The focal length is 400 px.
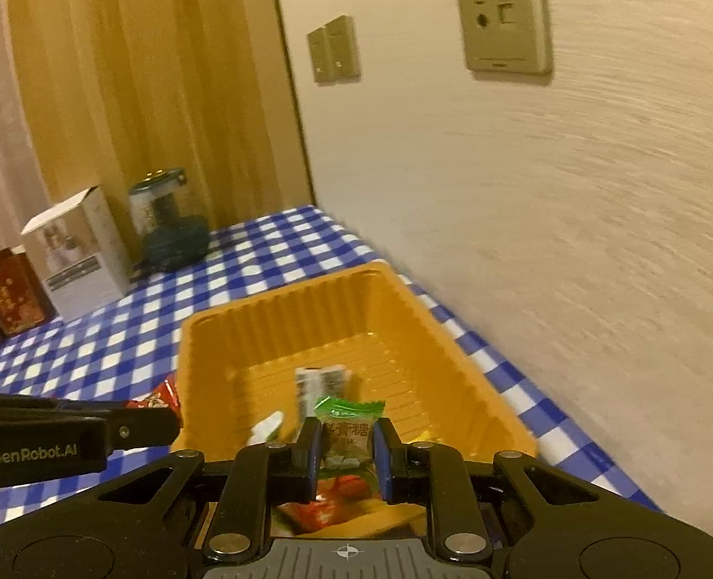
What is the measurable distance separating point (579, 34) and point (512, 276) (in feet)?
0.65

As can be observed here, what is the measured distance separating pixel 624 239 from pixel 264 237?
1.935 feet

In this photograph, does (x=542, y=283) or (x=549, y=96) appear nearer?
(x=549, y=96)

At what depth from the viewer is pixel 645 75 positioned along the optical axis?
146mm

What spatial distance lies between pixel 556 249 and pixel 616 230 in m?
0.06

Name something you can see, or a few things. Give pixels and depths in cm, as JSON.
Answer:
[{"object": "shiny green wrapper", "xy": [346, 433], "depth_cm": 12.8}]

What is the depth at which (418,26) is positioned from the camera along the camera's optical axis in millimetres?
307

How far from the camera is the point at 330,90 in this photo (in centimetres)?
54.9

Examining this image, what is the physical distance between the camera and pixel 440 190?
0.38 metres

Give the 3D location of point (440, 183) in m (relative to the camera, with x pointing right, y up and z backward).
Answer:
(0.081, 0.103, -0.377)

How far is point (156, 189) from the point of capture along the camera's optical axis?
57.3cm

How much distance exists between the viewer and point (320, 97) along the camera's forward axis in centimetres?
59.8

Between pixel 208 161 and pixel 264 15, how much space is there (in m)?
0.30

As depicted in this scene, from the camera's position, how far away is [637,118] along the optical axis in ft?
0.53

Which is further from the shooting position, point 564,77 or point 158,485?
point 564,77

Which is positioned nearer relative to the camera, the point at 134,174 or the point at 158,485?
the point at 158,485

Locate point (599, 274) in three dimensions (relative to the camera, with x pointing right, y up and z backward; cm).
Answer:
(15.6, 1.3, -22.6)

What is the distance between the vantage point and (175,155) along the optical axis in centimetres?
66.2
